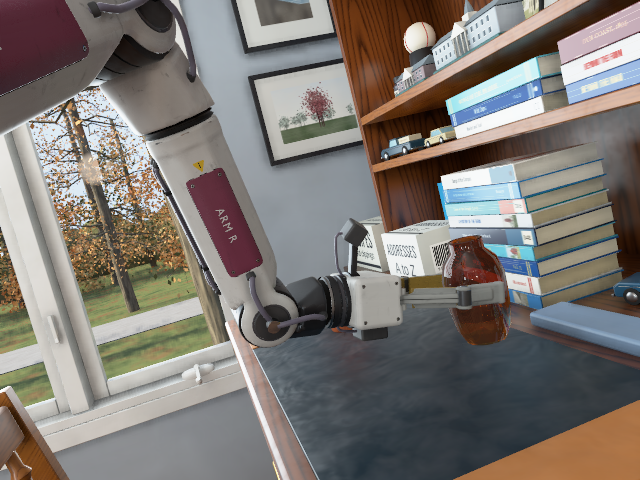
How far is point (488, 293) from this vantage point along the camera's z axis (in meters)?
0.604

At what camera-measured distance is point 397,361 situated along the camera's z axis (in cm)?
69.6

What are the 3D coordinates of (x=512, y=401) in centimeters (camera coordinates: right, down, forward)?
(19.5, 16.3, 51.2)

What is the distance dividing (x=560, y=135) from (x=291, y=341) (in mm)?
681

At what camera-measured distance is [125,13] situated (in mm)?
384

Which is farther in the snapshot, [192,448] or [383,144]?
[192,448]

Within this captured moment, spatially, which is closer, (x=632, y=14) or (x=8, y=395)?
(x=632, y=14)

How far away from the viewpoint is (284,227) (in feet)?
5.684

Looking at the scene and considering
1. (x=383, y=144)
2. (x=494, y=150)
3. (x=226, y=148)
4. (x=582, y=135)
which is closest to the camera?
(x=226, y=148)

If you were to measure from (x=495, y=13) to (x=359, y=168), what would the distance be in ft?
3.446

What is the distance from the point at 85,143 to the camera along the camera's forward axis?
14.313 m

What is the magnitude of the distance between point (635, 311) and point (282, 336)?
472mm

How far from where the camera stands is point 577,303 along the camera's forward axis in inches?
29.78

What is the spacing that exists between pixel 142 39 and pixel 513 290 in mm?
665

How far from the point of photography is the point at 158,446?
1.653 meters

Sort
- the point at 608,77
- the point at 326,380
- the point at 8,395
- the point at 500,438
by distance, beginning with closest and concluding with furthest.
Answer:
the point at 500,438, the point at 608,77, the point at 326,380, the point at 8,395

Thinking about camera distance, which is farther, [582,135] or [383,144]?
[383,144]

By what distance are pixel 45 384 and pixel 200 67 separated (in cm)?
905.5

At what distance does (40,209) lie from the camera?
1595 mm

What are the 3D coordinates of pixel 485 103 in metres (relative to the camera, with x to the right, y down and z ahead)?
(0.263, -0.217, 0.807)

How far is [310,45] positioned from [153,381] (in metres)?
1.256

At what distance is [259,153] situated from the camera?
1.702m

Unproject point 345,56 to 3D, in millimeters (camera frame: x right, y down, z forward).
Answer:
(65, -471, 1301)
